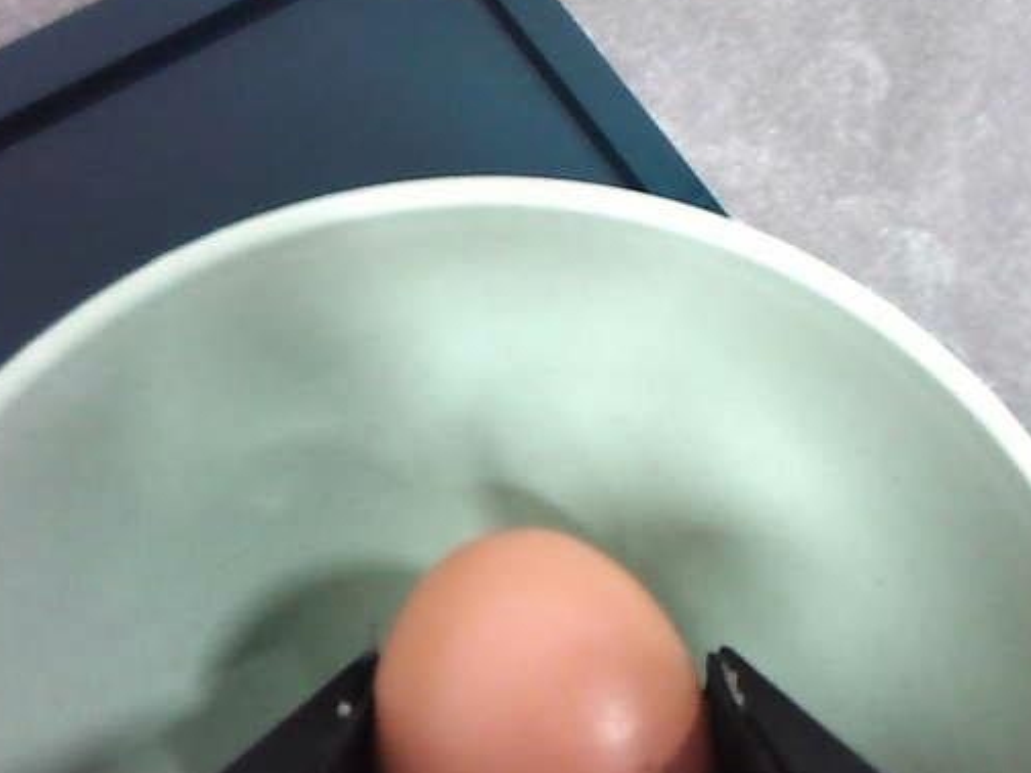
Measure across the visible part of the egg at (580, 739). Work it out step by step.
Physical span ≈ 3.9 cm
Edges: (376, 746), (707, 736)
Apparent span = √((707 − 376)² + (746 − 736)²) = 331 px
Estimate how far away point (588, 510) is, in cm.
14.4
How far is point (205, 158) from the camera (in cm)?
16.3
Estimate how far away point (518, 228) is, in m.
0.106
